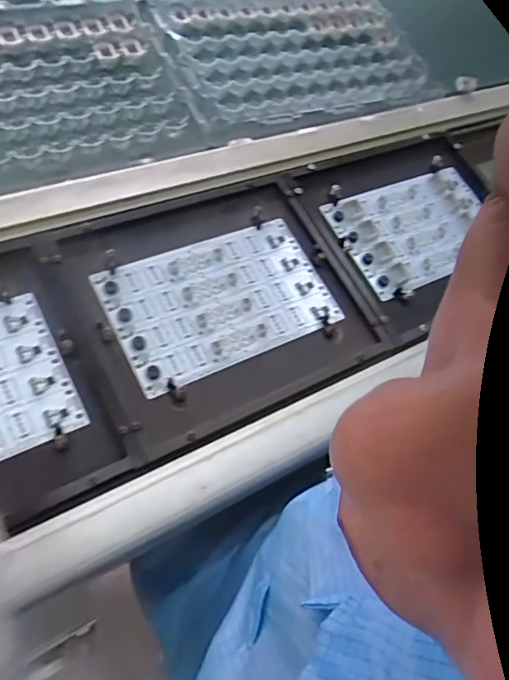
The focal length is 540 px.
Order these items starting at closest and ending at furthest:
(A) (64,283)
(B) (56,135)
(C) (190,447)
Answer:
(C) (190,447), (A) (64,283), (B) (56,135)

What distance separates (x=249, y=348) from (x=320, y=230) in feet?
0.534

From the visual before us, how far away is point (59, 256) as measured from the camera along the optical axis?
0.484 meters

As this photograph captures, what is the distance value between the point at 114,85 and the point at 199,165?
0.404 ft

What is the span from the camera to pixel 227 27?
2.183 ft

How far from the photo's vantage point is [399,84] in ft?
2.283

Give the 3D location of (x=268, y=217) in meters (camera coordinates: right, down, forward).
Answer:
(0.015, -0.129, 0.569)

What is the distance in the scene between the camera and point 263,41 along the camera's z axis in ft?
2.194

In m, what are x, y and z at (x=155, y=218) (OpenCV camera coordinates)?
(-0.096, -0.118, 0.526)

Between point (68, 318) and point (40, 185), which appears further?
point (40, 185)

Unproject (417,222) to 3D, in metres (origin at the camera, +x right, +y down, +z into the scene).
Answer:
(0.188, -0.135, 0.623)

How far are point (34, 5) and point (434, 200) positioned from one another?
1.640ft

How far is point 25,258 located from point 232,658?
35.5cm

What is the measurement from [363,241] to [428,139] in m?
0.215

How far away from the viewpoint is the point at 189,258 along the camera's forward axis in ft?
1.717

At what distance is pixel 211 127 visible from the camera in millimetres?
587

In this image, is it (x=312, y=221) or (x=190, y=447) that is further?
(x=312, y=221)

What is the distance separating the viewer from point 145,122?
0.566 meters

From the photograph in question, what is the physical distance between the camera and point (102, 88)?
1.857 ft

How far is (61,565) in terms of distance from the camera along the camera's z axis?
37.0cm

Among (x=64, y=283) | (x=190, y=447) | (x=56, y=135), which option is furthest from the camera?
(x=56, y=135)

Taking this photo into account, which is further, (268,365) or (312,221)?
(312,221)

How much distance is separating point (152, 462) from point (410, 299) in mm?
312
